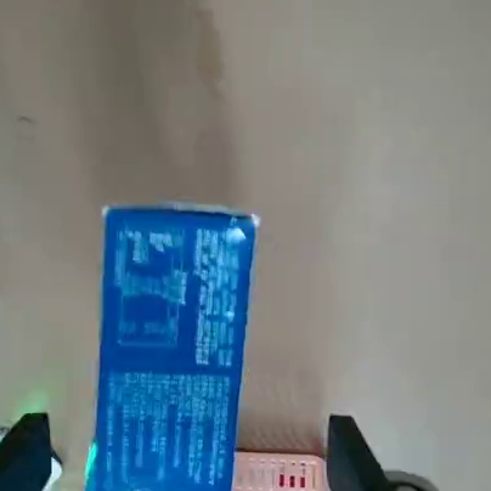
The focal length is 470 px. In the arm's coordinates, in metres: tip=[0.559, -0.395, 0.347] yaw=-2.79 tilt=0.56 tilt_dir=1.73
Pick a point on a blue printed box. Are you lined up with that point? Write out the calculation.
Blue printed box: pixel (175, 281)
Going straight down, the gripper lands at: (214, 308)
Error right in the image: about -0.016 m
Error up in the image: about 0.010 m
Image right, in the arm's axes = (cos(yaw), sin(yaw)) = (cos(-2.79), sin(-2.79)) = (-0.939, -0.344)
Image up, in the arm's axes = (-sin(yaw), cos(yaw)) = (0.344, -0.939)
Move = error right * image right + error up * image up = -0.016 * (-0.939, -0.344) + 0.010 * (0.344, -0.939) = (0.018, -0.004) m
Goal = tip + move = (0.559, -0.395) + (0.018, -0.004) = (0.577, -0.399) m
Distance to move = sqrt(0.018^2 + (-0.004)^2) = 0.018 m
Lined up (within 0.02 m)? 0.018 < 0.02, so yes
